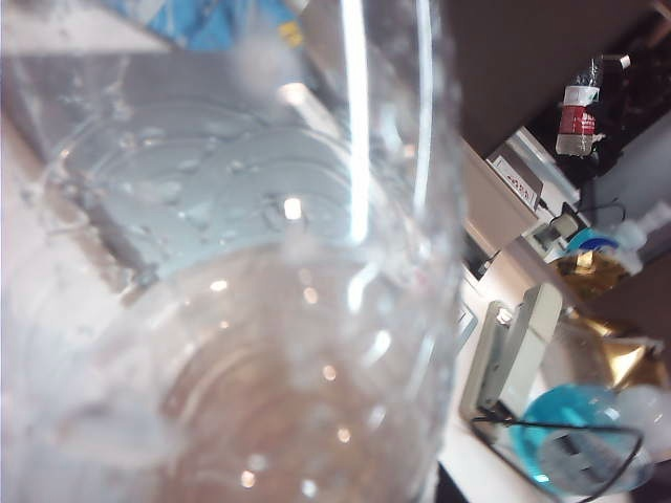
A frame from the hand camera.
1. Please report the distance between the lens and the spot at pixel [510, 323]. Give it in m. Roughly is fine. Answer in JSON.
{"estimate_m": 0.46}
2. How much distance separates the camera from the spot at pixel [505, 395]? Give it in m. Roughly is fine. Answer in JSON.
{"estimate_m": 0.35}
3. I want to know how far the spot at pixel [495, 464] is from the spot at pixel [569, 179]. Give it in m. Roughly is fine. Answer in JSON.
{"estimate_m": 1.25}
